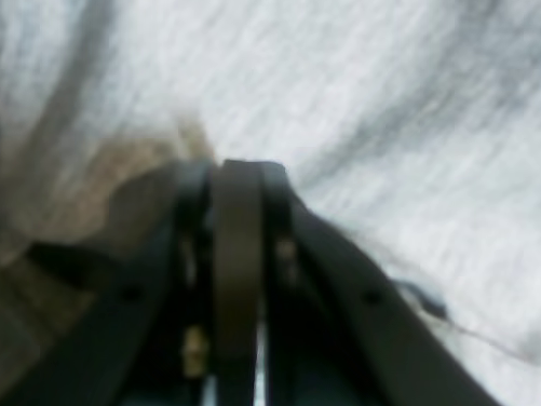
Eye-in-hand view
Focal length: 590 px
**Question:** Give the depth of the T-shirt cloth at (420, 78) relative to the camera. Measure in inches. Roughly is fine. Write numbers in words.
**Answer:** Five inches.

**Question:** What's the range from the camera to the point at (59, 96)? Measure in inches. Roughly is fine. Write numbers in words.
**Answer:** Five inches.

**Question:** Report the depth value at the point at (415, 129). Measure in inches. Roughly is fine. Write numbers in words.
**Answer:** Five inches.

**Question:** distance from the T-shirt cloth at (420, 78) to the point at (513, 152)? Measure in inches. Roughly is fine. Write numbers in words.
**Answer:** One inch.

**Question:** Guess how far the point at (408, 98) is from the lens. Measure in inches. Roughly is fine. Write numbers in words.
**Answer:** Five inches.

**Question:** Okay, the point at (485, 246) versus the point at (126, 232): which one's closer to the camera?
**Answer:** The point at (126, 232).

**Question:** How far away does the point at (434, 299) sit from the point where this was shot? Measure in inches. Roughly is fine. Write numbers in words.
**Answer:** Six inches.

